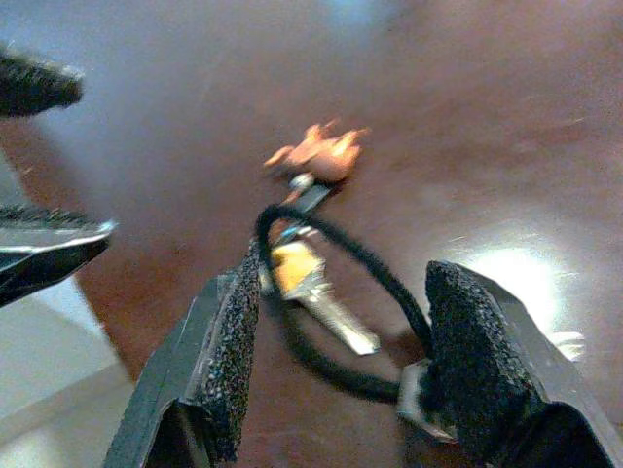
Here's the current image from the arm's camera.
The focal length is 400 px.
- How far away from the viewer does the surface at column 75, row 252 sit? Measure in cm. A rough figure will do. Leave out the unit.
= 10
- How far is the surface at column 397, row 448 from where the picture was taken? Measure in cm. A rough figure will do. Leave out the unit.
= 10
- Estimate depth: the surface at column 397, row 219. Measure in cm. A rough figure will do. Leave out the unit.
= 15
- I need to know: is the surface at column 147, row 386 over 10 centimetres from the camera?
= no
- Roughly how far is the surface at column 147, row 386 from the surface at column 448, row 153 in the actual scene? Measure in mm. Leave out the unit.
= 150
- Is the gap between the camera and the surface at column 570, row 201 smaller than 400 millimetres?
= yes
